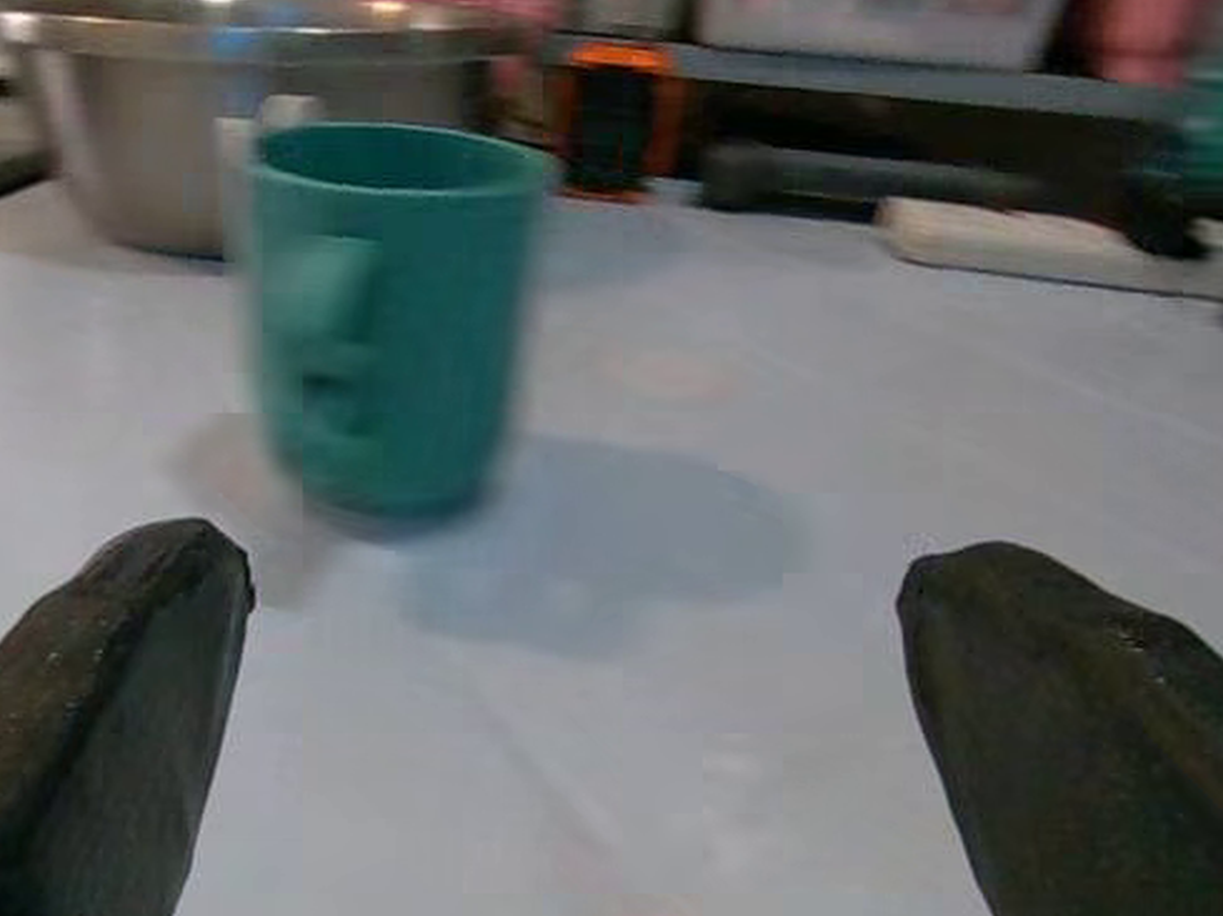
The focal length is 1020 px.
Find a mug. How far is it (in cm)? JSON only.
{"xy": [391, 309], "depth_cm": 23.9}
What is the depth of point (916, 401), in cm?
39.4
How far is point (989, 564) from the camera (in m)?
0.092
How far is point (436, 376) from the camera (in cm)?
25.5
